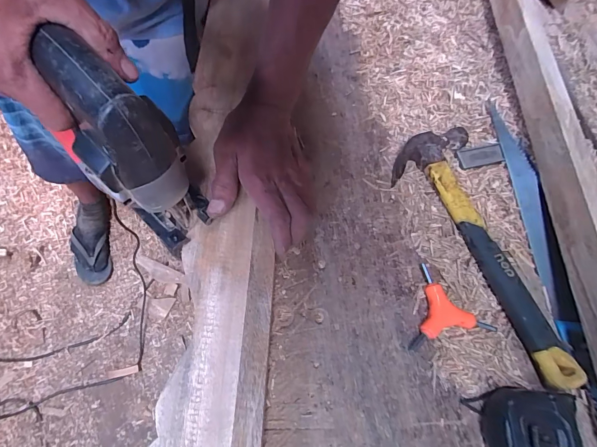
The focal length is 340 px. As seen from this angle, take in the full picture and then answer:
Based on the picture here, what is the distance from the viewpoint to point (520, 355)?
40.3cm

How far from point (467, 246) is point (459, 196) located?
64mm

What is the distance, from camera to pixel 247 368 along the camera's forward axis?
0.306m

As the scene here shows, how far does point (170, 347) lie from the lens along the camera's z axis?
100.4 centimetres

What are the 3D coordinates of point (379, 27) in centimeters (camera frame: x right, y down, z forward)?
(13.0, -32.3, 59.6)

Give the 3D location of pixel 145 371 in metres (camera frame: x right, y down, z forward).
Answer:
(-0.454, 0.438, 0.962)

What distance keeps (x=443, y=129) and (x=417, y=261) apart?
211 mm

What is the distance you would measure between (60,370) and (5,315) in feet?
0.791

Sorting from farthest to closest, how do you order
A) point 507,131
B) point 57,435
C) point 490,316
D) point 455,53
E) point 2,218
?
1. point 2,218
2. point 57,435
3. point 455,53
4. point 507,131
5. point 490,316

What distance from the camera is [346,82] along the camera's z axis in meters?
0.541

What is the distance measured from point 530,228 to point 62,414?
1.140 metres

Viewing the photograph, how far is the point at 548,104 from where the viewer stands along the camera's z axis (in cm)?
48.0

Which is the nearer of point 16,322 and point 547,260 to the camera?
point 547,260

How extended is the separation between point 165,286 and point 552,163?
100.6cm

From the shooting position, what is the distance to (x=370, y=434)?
0.338m

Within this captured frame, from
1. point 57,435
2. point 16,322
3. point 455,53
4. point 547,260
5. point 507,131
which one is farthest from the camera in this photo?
point 16,322

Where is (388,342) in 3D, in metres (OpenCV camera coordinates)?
(0.096, 0.130, 0.380)

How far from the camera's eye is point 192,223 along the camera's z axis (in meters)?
0.366

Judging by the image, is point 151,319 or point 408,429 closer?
point 408,429

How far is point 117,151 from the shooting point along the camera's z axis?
220mm

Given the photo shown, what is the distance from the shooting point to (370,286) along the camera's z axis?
0.405 meters

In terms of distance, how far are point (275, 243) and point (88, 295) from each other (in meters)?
0.921
